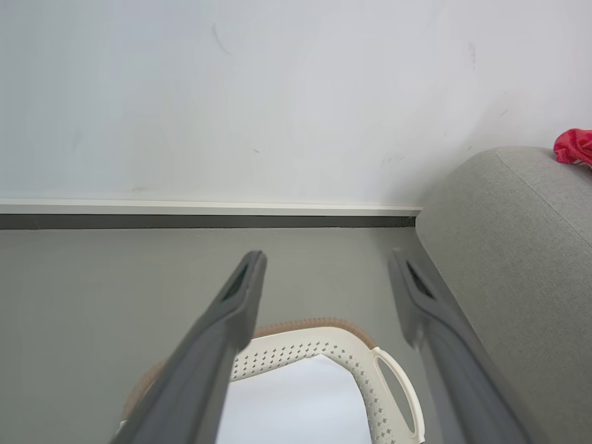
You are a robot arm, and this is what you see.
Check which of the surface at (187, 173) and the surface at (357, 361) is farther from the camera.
The surface at (187, 173)
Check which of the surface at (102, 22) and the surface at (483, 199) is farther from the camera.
The surface at (483, 199)
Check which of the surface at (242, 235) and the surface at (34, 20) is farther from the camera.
The surface at (242, 235)
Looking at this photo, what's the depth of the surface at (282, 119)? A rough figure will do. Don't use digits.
Fifty-four centimetres
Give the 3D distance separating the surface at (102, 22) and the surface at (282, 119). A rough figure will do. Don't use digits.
Twenty-seven centimetres
